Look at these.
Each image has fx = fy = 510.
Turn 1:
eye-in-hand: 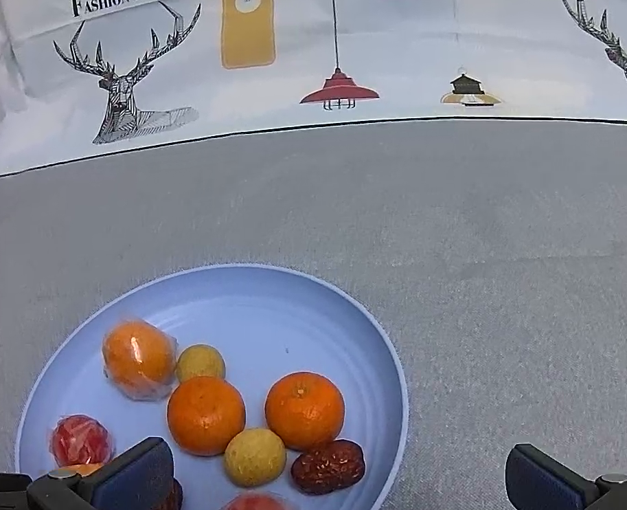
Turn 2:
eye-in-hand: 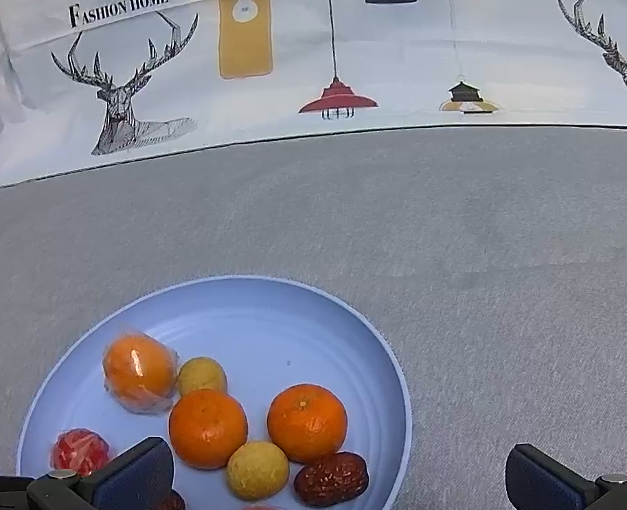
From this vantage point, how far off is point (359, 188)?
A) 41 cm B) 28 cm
A)
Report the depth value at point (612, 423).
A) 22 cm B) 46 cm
A)
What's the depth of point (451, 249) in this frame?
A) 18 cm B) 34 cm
B)
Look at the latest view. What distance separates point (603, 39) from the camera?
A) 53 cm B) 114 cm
A)
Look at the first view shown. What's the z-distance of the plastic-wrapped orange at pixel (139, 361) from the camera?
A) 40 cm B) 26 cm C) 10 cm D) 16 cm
B)
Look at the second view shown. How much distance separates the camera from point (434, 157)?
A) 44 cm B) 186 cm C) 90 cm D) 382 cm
A)
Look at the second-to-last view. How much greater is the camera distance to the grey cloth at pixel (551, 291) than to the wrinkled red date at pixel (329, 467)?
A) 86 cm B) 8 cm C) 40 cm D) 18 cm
B)
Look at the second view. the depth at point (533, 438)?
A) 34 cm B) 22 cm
B)
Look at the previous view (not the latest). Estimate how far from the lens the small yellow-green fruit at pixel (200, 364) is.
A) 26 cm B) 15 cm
A)
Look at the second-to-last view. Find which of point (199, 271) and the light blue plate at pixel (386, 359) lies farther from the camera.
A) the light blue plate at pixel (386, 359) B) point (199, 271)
B)
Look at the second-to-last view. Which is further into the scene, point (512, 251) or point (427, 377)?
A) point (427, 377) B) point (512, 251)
B)
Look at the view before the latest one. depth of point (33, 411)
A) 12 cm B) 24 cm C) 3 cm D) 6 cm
B)
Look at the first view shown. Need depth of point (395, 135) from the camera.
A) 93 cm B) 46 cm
B)
